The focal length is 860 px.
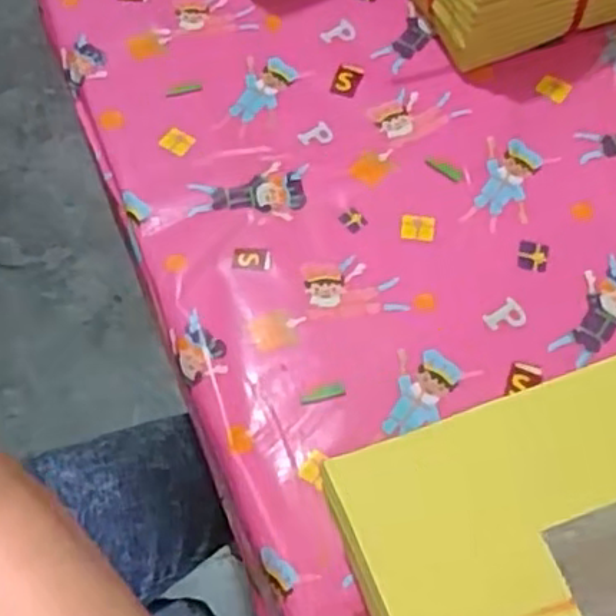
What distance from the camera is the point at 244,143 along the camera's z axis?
577mm

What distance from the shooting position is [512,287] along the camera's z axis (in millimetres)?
526

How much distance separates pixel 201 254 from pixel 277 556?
0.193 metres

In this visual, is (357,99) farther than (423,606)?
Yes

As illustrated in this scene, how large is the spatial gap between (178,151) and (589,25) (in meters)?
0.299

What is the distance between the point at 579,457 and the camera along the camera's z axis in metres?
0.352

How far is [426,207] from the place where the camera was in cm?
54.9

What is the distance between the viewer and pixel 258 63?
1.976ft

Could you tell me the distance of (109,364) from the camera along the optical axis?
1.385 m

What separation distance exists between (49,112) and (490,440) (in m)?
1.418

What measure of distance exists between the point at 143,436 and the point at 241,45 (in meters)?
0.312

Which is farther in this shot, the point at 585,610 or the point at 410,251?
the point at 410,251

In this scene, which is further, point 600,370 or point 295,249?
point 295,249

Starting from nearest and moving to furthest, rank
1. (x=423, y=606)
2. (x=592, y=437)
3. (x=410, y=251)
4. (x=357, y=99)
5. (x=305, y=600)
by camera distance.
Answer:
(x=423, y=606)
(x=592, y=437)
(x=305, y=600)
(x=410, y=251)
(x=357, y=99)

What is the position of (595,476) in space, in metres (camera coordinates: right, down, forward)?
(0.115, 0.068, 0.349)

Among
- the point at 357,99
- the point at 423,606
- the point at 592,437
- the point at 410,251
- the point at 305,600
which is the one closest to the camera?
the point at 423,606

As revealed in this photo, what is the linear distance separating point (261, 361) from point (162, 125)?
0.615 feet

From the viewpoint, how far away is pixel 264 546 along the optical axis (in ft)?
1.490

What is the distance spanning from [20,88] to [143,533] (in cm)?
116.2

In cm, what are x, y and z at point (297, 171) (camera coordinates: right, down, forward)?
(-0.8, -9.0, 56.8)

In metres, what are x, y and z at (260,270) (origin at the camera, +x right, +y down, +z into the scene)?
(-0.030, -0.023, 0.533)

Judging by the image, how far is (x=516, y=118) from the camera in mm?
578

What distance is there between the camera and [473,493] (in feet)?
1.126
